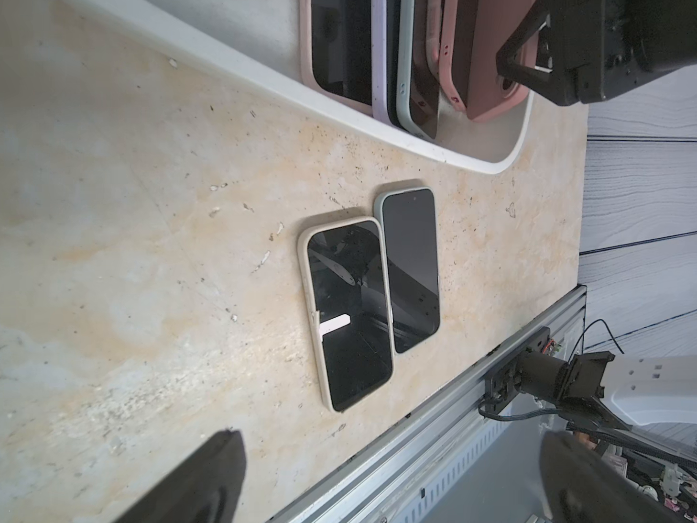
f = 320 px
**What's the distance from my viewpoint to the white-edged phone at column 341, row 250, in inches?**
9.8 inches

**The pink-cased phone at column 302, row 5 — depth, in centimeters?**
21.1 centimeters

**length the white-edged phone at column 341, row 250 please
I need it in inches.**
5.8 inches

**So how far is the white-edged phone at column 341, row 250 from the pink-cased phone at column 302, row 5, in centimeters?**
15.7 centimeters

